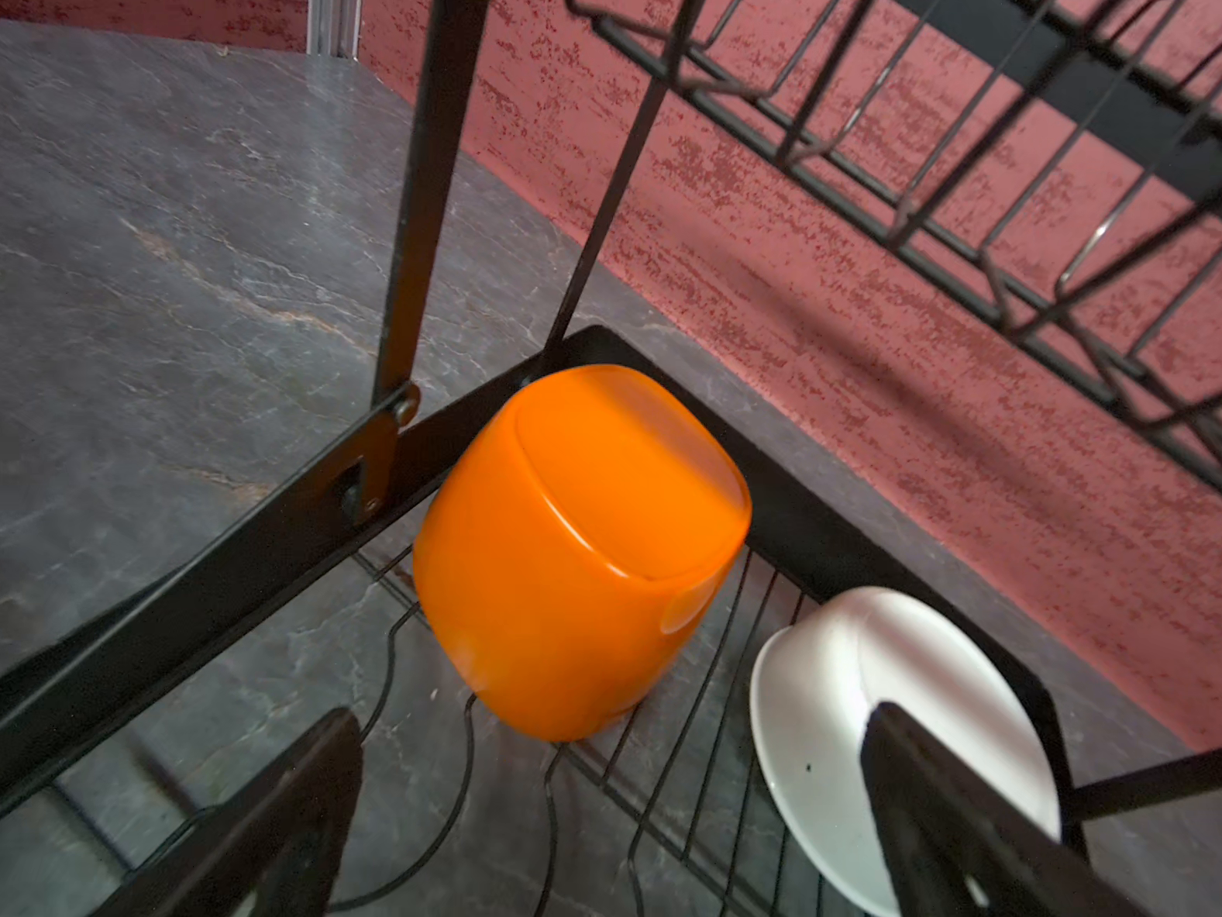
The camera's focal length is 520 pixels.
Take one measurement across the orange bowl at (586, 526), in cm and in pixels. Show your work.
Actual size ≈ 11.8 cm
Edge pixels: (469, 684), (684, 408)
Size in pixels = sqrt((684 - 469)^2 + (684 - 408)^2) = 350 px
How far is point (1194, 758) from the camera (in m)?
0.176
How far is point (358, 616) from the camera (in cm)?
20.3
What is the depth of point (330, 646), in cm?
19.3
